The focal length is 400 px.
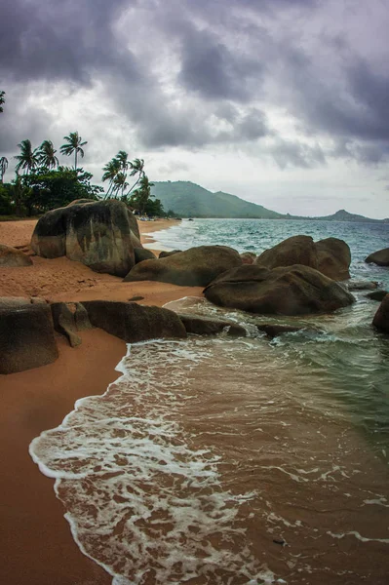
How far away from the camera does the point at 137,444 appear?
362 cm

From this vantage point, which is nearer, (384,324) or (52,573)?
(52,573)

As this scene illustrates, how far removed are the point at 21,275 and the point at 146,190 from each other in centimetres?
7073

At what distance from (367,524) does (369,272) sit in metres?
17.1

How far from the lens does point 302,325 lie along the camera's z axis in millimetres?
7949

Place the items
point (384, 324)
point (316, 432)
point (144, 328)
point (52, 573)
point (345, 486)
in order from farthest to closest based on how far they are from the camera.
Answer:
1. point (384, 324)
2. point (144, 328)
3. point (316, 432)
4. point (345, 486)
5. point (52, 573)

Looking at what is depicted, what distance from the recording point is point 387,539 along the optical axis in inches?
104

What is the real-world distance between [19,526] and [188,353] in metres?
3.76

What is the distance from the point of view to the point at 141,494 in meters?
2.99

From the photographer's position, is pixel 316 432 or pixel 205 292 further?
pixel 205 292

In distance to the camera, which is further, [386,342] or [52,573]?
[386,342]

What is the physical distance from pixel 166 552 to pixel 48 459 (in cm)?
135

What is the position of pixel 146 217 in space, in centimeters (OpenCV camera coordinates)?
(-898, -1403, 7562)

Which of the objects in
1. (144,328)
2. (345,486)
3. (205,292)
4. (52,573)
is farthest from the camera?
(205,292)

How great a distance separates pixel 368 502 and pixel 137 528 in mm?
1706

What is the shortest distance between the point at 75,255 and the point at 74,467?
32.7 feet

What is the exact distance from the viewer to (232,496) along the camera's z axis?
2.99m

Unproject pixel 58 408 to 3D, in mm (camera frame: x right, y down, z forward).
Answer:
(-1434, 1222, 4254)

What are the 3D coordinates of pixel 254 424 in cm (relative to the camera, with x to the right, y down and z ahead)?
(61, 132, 403)

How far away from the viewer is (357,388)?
5156mm

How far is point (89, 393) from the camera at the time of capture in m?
4.68

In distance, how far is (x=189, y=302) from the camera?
9562mm

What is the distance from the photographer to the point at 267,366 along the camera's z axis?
577 centimetres
